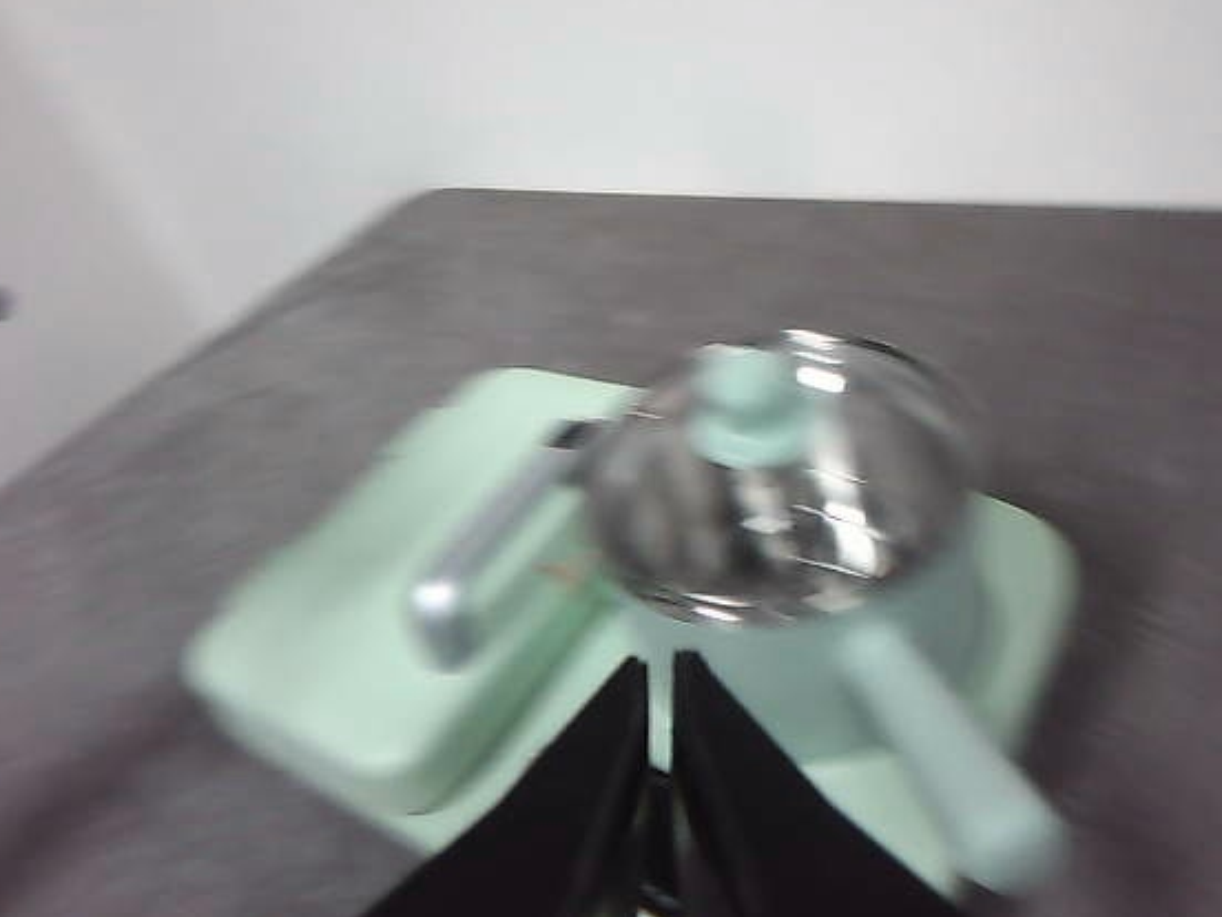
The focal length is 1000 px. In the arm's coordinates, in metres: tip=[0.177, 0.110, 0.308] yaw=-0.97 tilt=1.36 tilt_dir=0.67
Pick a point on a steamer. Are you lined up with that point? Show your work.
Steamer: pixel (784, 506)
Where the gripper would land, going straight down: below the picture
Gap right in the picture ≈ 0.007 m
Gap up in the picture ≈ 0.237 m
Picture right, in the arm's axes = (cos(yaw), sin(yaw)) = (cos(-0.97), sin(-0.97)) = (0.565, -0.825)
Picture up, in the arm's axes = (-sin(yaw), cos(yaw)) = (0.825, 0.565)
Move = gap right × picture right + gap up × picture up = 0.007 × (0.565, -0.825) + 0.237 × (0.825, 0.565) = (0.199, 0.128) m
New position = tip + move = (0.177, 0.110) + (0.199, 0.128) = (0.376, 0.238) m
Distance to move = √(0.199² + 0.128²) = 0.237 m
Lined up (within 0.02 m)? 0.237 ≥ 0.02, so no
